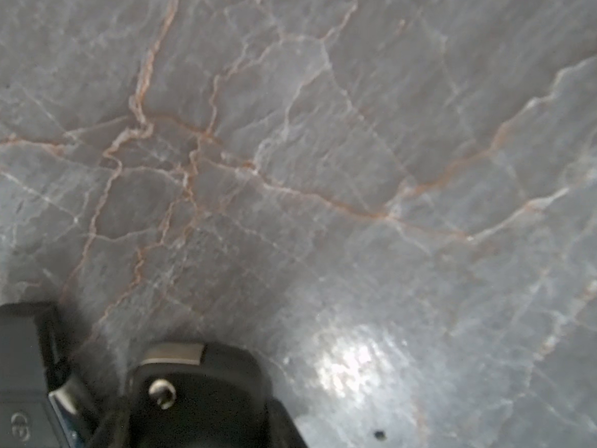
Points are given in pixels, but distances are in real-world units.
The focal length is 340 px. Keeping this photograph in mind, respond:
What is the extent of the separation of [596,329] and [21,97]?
0.502 ft

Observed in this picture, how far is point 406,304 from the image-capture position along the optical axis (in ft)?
0.326

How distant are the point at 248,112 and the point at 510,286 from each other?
77mm

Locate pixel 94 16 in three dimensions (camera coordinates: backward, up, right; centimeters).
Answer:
(-6.9, 4.5, -4.6)

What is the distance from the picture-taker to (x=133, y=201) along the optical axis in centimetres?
7.9

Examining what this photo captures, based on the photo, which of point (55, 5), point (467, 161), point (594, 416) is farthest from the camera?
point (594, 416)

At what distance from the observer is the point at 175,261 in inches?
3.30

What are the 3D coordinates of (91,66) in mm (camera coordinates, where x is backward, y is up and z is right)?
(-71, 35, -48)

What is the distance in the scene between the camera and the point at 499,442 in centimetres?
11.3

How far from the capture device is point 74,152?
0.240 feet

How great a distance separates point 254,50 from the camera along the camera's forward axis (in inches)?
3.11

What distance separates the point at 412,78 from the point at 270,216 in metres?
0.044

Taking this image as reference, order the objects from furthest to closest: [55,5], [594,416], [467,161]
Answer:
[594,416], [467,161], [55,5]

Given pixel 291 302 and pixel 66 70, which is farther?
pixel 291 302

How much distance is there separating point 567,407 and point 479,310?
1.41 inches

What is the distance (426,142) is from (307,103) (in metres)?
0.030

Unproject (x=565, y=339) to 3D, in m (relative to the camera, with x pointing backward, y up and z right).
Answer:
(-0.110, -0.027, 0.065)

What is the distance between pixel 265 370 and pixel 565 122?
3.54 inches

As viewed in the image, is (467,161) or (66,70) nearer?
(66,70)

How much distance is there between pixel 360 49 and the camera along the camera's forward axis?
3.33 inches

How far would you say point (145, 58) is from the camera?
0.241ft

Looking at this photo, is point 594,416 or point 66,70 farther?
point 594,416

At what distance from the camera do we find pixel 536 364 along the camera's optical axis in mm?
110
